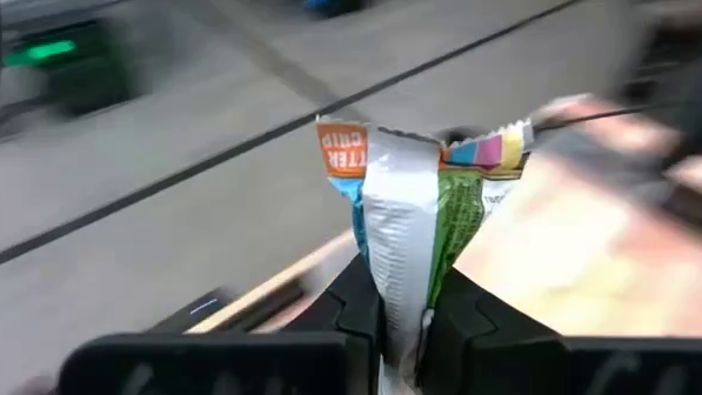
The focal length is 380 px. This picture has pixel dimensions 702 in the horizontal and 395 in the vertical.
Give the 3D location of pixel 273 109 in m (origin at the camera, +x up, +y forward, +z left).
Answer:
(0.513, 2.242, 0.453)

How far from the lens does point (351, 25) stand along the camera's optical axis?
3042mm

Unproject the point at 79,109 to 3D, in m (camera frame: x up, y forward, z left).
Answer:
(0.488, 2.144, 1.512)

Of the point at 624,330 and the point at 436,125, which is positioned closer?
the point at 624,330

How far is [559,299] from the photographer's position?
422 mm

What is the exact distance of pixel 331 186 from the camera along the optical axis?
5.861 ft

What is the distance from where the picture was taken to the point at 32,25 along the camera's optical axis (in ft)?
5.925

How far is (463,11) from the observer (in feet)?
10.343

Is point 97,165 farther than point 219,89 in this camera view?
No

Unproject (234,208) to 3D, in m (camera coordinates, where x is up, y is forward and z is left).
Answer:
(-0.050, 1.717, 0.519)

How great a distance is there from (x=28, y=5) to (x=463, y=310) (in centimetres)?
243.6

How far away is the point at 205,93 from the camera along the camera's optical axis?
2.405m

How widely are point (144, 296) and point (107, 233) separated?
16.36 inches

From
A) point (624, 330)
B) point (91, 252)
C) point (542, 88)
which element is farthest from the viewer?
point (542, 88)

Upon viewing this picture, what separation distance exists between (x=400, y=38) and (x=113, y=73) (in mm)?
1902

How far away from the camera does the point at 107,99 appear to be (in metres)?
2.206

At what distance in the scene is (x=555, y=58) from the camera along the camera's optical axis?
2545mm

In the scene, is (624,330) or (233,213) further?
(233,213)

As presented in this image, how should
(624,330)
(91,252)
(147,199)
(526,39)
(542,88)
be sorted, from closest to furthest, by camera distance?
(624,330) → (91,252) → (147,199) → (542,88) → (526,39)

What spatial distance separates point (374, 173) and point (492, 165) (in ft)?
0.074

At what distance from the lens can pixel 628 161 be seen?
0.551 meters

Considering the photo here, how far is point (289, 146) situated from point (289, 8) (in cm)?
190.4

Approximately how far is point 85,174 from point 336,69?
5.114 feet
